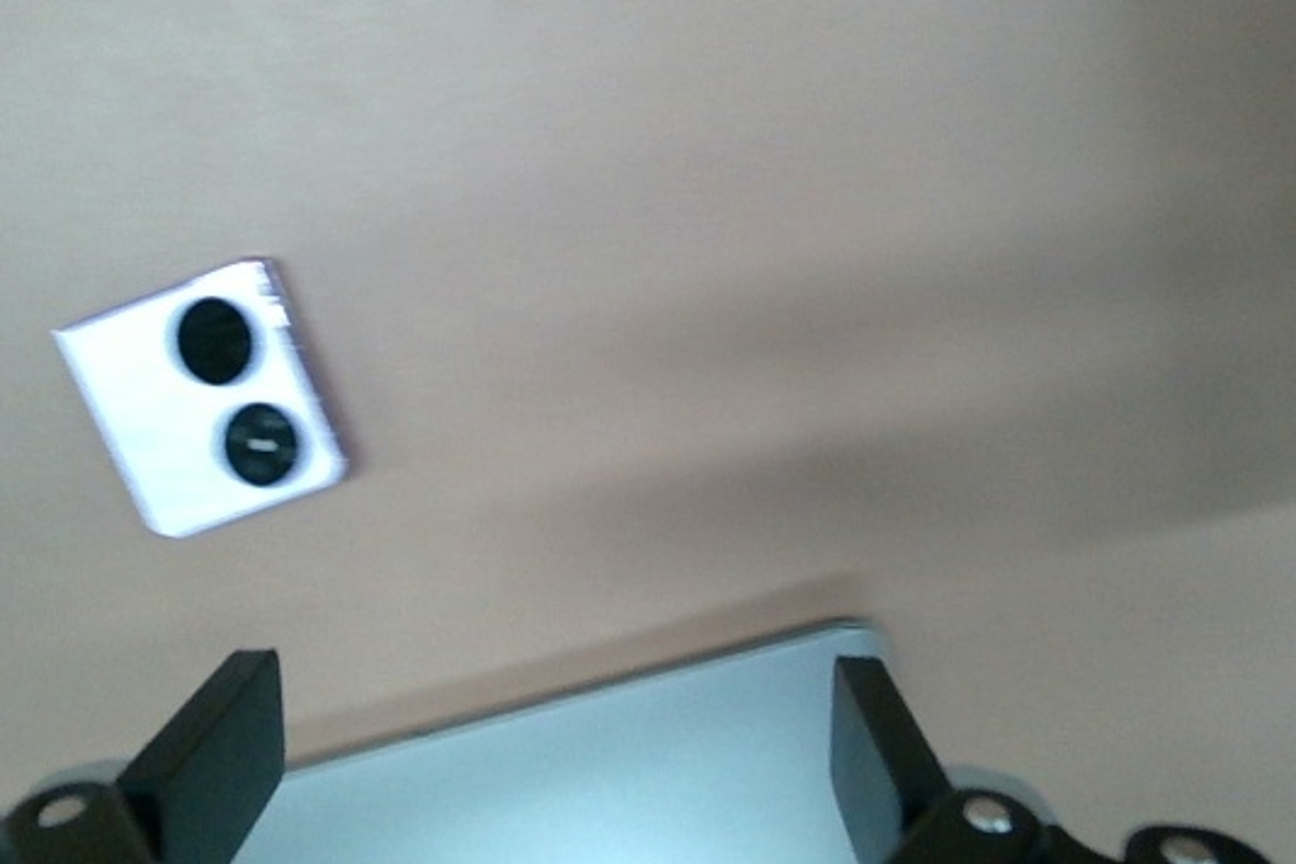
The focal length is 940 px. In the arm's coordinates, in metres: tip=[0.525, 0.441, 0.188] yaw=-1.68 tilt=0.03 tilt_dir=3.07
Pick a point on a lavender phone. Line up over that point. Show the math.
Lavender phone: at (200, 399)
Spot straight below the gripper: (593, 422)
Gap right in the picture ≈ -0.142 m
Gap up in the picture ≈ 0.014 m
Picture right, in the arm's axes = (cos(yaw), sin(yaw)) = (cos(-1.68), sin(-1.68)) = (-0.109, -0.994)
Picture up, in the arm's axes = (-sin(yaw), cos(yaw)) = (0.994, -0.109)
Move = gap right · picture right + gap up · picture up = -0.142 · (-0.109, -0.994) + 0.014 · (0.994, -0.109) = (0.029, 0.140) m
New position = tip + move = (0.525, 0.441) + (0.029, 0.140) = (0.554, 0.581) m
Distance to move = √(0.029² + 0.140²) = 0.143 m
Lined up to begin with (within 0.02 m)? 0.143 ≥ 0.02, so no
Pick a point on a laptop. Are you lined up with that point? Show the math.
Laptop: at (573, 787)
Spot straight below the gripper: (593, 422)
Gap right in the picture ≈ -0.011 m
Gap up in the picture ≈ -0.148 m
Picture right, in the arm's axes = (cos(yaw), sin(yaw)) = (cos(-1.68), sin(-1.68)) = (-0.109, -0.994)
Picture up, in the arm's axes = (-sin(yaw), cos(yaw)) = (0.994, -0.109)
Move = gap right · picture right + gap up · picture up = -0.011 · (-0.109, -0.994) + (-0.148) · (0.994, -0.109) = (-0.146, 0.027) m
New position = tip + move = (0.525, 0.441) + (-0.146, 0.027) = (0.379, 0.468) m
Distance to move = √((-0.146)² + 0.027²) = 0.148 m
Lined up (within 0.02 m)? 0.148 ≥ 0.02, so no
